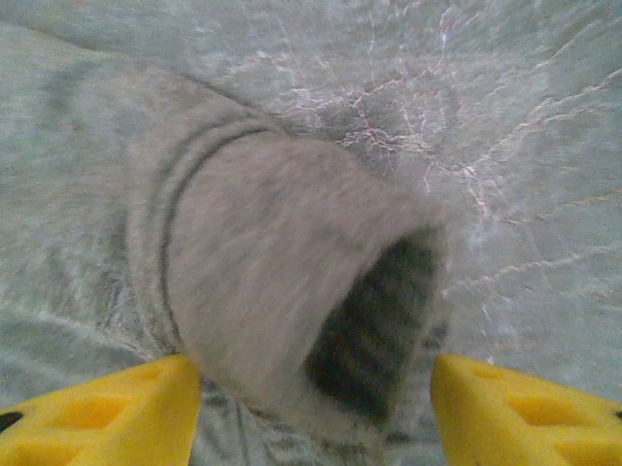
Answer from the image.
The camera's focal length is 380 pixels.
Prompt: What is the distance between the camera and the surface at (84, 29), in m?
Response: 0.125 m.

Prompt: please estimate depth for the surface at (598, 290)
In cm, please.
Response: 12.9 cm.

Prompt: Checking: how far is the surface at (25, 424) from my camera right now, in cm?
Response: 6.1 cm.

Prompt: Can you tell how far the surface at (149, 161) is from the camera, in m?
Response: 0.124 m.

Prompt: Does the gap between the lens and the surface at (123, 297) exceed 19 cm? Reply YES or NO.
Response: NO.

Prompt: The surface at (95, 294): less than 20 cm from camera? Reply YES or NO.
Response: YES.

